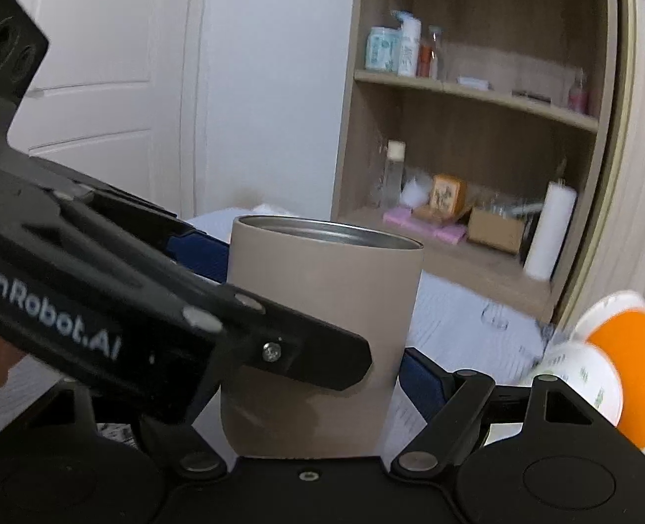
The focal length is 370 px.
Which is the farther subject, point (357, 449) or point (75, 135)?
point (75, 135)

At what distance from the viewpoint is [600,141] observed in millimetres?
438

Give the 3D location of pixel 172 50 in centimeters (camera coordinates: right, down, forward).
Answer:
(-54.9, -79.1, 112.5)

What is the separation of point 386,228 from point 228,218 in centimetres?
37.3

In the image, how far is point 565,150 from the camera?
679 mm

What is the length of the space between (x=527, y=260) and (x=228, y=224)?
0.552 m

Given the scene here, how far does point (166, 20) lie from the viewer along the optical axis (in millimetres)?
1042

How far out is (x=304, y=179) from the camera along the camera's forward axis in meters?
1.222

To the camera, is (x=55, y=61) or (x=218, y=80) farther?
(x=218, y=80)

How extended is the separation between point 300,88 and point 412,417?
112.6 centimetres

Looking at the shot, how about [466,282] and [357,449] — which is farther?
[466,282]

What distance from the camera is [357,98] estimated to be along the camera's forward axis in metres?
0.688

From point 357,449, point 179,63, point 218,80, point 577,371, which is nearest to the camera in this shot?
point 357,449

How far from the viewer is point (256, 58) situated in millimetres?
1158

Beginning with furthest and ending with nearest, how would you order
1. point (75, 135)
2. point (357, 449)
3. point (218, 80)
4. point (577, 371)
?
point (218, 80)
point (75, 135)
point (577, 371)
point (357, 449)

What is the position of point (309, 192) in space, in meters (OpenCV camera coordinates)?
(-0.044, -0.234, 1.229)

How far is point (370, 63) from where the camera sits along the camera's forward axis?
63.6 cm

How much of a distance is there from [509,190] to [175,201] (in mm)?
1213

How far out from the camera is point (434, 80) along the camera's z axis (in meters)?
0.578

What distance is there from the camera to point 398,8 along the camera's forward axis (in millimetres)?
700

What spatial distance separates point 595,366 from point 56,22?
4.515ft

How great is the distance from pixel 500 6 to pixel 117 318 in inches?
38.18

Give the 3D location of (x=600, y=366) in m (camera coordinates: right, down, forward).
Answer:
(0.172, 0.063, 0.172)
